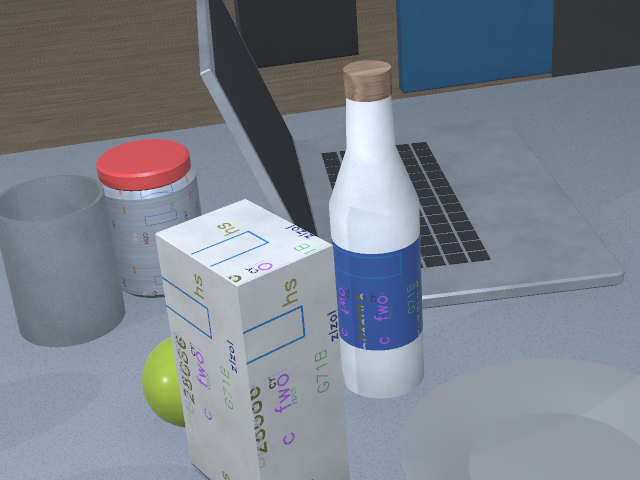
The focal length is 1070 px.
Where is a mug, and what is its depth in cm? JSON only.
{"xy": [60, 260], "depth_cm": 80.2}
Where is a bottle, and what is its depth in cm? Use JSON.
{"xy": [376, 245], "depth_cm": 69.1}
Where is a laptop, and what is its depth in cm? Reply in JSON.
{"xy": [453, 170], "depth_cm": 105.2}
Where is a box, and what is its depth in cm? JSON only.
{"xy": [256, 346], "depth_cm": 57.6}
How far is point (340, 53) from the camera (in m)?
3.62
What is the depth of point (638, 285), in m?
0.86
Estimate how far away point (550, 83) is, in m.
1.29
